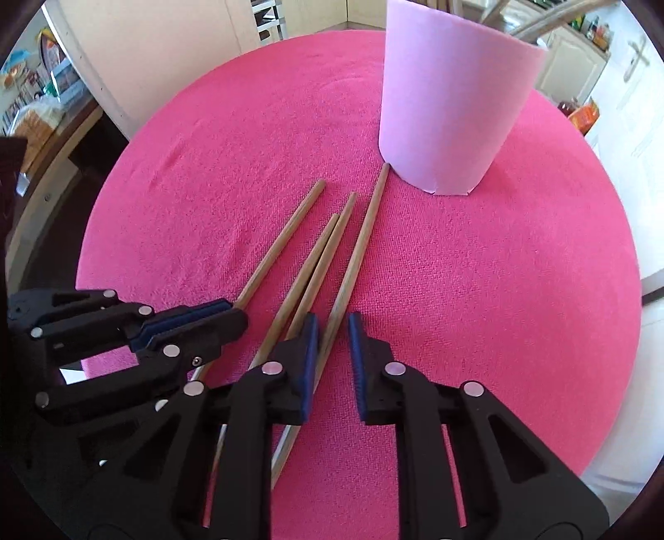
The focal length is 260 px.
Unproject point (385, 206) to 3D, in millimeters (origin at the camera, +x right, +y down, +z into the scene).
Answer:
(33, -33, 163)

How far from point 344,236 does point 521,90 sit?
0.133m

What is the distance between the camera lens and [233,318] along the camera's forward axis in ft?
0.404

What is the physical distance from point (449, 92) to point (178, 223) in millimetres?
197

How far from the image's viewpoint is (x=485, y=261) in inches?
5.70

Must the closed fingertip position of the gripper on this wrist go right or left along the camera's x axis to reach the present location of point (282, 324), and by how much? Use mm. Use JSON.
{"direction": "left", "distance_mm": 29}

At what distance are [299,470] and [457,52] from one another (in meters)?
0.221

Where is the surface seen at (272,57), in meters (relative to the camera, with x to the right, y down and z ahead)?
(-0.080, -0.256, 0.250)

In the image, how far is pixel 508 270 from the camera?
14.1 centimetres

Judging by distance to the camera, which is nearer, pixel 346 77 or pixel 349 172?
pixel 349 172

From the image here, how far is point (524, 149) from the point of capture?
17.6cm

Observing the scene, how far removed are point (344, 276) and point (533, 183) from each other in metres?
0.181

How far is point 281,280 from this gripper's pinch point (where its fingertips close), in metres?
0.044

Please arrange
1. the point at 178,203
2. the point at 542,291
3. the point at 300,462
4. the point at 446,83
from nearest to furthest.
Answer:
the point at 446,83, the point at 300,462, the point at 542,291, the point at 178,203

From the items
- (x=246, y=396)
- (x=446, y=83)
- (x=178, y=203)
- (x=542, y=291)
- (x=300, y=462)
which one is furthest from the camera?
(x=178, y=203)

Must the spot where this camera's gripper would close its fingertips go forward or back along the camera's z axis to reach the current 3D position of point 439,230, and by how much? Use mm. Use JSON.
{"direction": "forward", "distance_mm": 25}

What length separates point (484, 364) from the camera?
12.3 cm

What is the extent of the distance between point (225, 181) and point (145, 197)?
87 mm

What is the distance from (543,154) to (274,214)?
0.257m

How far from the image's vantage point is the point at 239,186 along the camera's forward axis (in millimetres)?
177

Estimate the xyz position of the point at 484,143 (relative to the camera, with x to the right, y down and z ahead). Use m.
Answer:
(0.084, -0.063, 0.115)

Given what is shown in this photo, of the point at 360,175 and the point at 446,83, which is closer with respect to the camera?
the point at 446,83

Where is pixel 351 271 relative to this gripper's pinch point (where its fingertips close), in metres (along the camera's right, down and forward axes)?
(0.009, -0.028, 0.016)

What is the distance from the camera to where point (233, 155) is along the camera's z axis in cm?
18.9

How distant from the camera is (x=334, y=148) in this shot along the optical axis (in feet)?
0.600

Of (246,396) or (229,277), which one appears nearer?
(246,396)

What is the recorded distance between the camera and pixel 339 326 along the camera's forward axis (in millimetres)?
136
